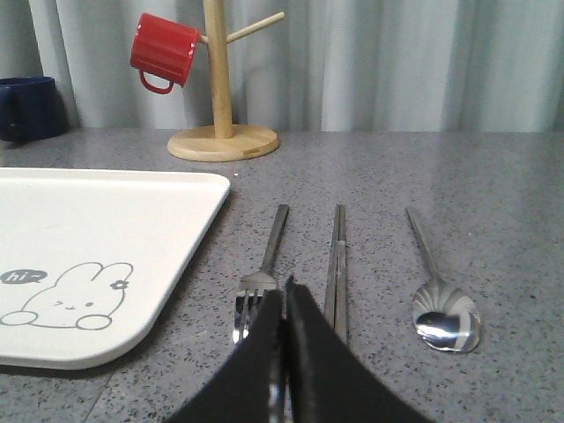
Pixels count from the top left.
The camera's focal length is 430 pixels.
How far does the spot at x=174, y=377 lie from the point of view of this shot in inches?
8.6 in from the camera.
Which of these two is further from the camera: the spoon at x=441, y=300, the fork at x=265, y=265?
Farther: the fork
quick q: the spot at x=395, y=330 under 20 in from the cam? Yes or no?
Yes.
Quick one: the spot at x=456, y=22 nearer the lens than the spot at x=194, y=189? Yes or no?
No.
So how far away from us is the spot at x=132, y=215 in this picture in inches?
Roughly 15.3 in from the viewpoint.
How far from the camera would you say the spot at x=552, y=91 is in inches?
Approximately 23.9 in.
